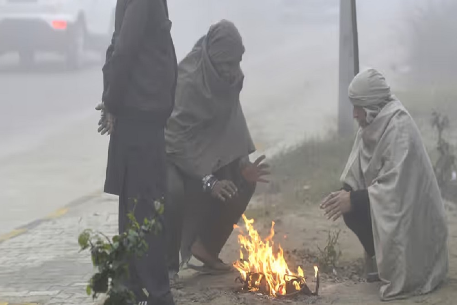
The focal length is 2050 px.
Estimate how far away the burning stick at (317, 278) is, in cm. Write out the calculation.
Opposite edges: (316, 265), (315, 295)
Real size ≈ 14.9 cm
Size in pixels = √((316 - 315)² + (295 - 265)²) = 30 px
Distance from the camera = focal length × real size / size in pixels = 2050 × 14.9 / 30 = 1018.2 cm
